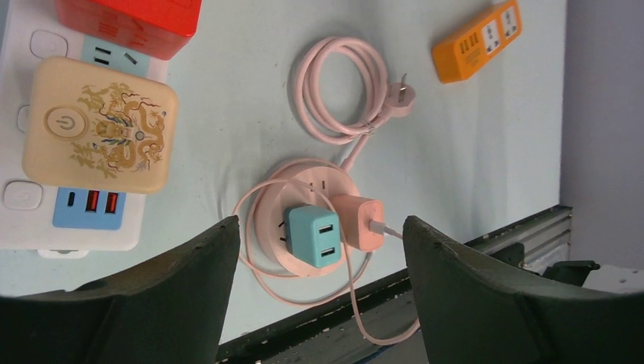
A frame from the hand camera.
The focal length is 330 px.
In inches, what are the coordinates of the orange power strip in a camera-aligned frame (x right, y down, z forward) whose origin is the gripper's fingertip point? (6.8, -7.0, 9.3)
Estimate the teal adapter's position minus the fingertip point, component-wise along the camera axes x right, y down, z forward, in inches. (-0.3, 0.4, 3.5)
